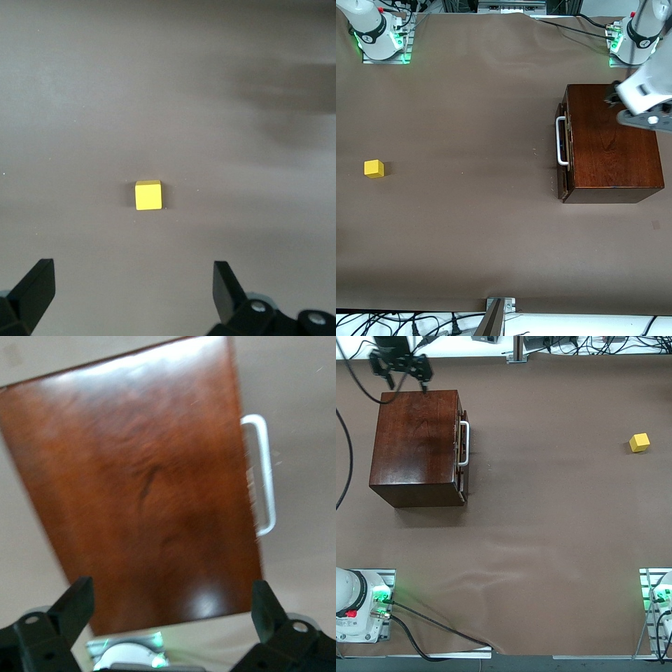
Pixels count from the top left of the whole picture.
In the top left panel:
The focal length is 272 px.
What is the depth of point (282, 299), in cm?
60.3
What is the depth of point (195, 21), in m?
0.525
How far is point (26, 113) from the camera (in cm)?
55.6
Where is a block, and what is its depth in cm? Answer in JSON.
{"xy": [147, 195], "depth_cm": 52.3}
